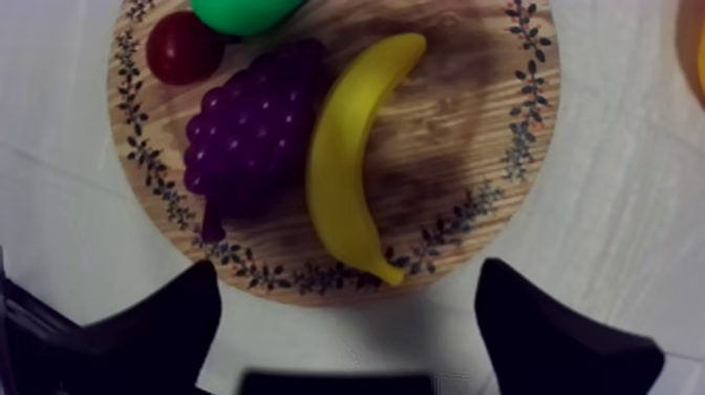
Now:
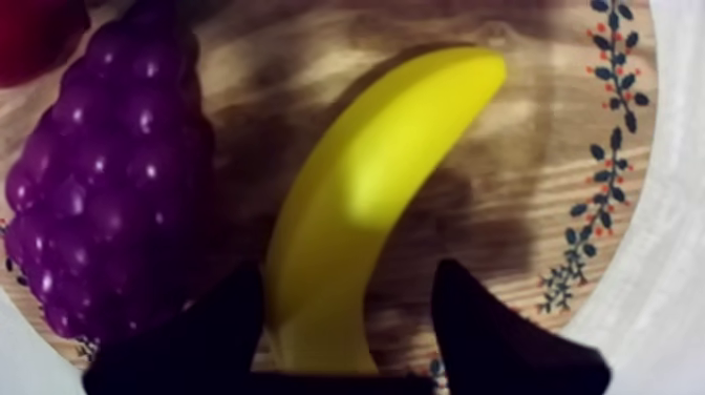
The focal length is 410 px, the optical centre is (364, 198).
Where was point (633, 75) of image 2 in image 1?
[536, 28]
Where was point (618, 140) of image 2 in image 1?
[533, 67]
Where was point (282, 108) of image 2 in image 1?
[339, 65]
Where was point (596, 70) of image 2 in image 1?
[510, 29]
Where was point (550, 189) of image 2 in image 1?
[493, 99]
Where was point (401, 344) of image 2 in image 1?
[417, 206]
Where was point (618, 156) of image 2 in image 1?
[536, 76]
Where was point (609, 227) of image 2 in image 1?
[540, 122]
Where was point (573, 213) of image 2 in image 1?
[512, 113]
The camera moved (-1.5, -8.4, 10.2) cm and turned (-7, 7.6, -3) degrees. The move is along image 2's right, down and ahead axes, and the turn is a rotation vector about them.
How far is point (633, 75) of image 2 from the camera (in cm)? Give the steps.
Match in image 1: (536, 28)
Lens distortion: too large to triangulate
Estimated depth ≈ 12.4 cm
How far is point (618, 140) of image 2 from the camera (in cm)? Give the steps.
Match in image 1: (533, 67)
Lens distortion: too large to triangulate
Estimated depth ≈ 13.2 cm
